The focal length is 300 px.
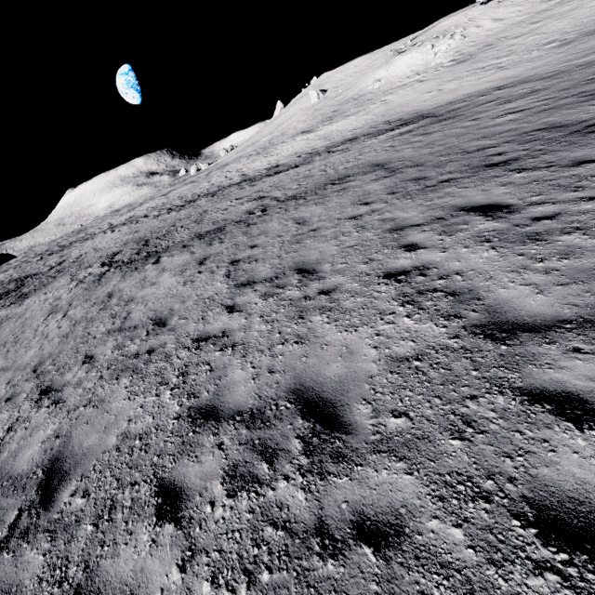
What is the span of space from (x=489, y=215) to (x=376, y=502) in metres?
5.97

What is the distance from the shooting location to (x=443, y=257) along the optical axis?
544 centimetres

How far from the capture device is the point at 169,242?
1712 cm

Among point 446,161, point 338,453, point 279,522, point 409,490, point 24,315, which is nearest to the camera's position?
point 409,490

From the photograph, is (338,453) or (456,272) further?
(456,272)

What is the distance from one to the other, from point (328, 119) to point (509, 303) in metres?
45.3

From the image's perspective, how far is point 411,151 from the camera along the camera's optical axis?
45.3ft

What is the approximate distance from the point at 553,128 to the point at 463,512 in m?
11.8

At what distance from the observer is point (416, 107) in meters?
26.6

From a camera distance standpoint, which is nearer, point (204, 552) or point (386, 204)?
point (204, 552)

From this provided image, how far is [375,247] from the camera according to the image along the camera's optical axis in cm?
684

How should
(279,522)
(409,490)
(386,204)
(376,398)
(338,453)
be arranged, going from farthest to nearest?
(386,204) → (376,398) → (338,453) → (279,522) → (409,490)

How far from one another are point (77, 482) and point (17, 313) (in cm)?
1708

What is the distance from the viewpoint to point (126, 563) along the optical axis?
2.92 m

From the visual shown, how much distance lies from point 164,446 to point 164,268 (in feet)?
32.3

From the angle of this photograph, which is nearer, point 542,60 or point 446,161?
point 446,161

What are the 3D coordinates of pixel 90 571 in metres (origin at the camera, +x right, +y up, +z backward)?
(-2.08, -2.75, -2.99)

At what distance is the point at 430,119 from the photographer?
63.3ft

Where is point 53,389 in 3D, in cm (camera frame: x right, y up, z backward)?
(-567, -213, -691)

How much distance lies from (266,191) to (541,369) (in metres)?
18.9

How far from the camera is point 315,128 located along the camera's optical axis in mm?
40812

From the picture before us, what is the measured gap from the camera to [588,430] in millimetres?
2428

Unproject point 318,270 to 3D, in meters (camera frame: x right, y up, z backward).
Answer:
(0.49, 0.64, -6.96)
